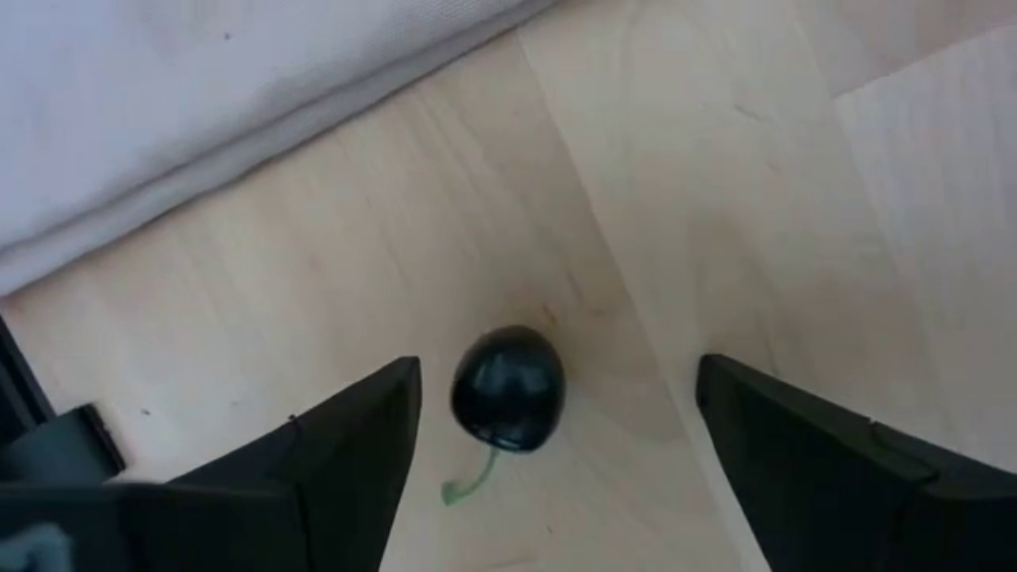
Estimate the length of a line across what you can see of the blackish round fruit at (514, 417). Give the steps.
Actual span: about 2.1 cm
Edges: (451, 412), (557, 421)
Apparent span = sqrt((557 - 451)^2 + (421 - 412)^2) = 106 px
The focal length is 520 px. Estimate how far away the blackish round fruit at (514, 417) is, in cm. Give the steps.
Depth = focal length * actual span / apparent span = 520 * 2.1 / 106 = 10.3 cm
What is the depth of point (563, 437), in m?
0.11
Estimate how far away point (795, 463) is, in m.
0.07
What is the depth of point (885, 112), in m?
0.09
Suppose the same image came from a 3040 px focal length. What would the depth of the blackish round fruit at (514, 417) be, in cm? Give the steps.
Depth = focal length * actual span / apparent span = 3040 * 2.1 / 106 = 60.2 cm
